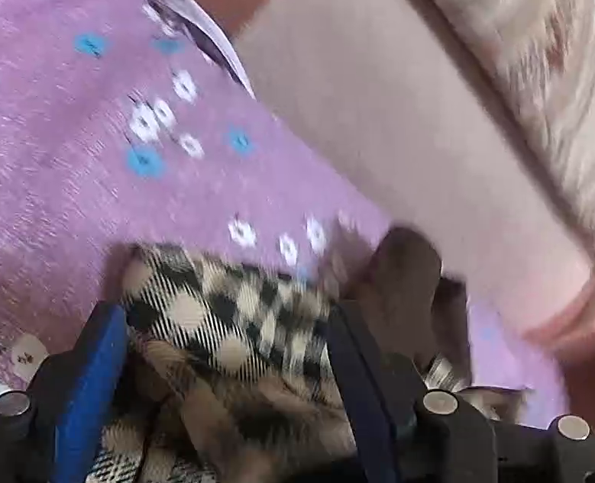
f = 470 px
From the viewpoint of this photo, the spot at pixel (109, 474) is 0.134 meters away.
The distance separating the spot at pixel (109, 474) and the spot at pixel (453, 142) is roughly 0.433 meters.
The distance between the camera and the spot at pixel (12, 386) comes out to 0.149 meters.
Looking through the camera, the spot at pixel (576, 40) is about 0.424 meters away.
The spot at pixel (453, 142) is at a depth of 0.461 meters.
As the crow flies, the spot at pixel (431, 203) to the spot at pixel (17, 139) is 0.420 meters.
The camera is separated from the spot at pixel (431, 203) by 0.504 meters.
